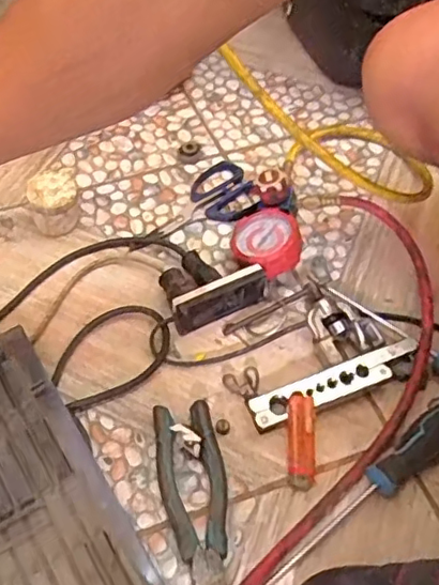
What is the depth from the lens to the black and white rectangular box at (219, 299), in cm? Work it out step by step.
Edges: (173, 318), (267, 278)
Physical size across the view ≈ 10.4 cm
Size in pixels = √((267 - 173)² + (318 - 278)²) = 102 px
Focal length ≈ 620 px
Distance = focal length · physical size / size in pixels = 620 · 10.4 / 102 = 63.2 cm
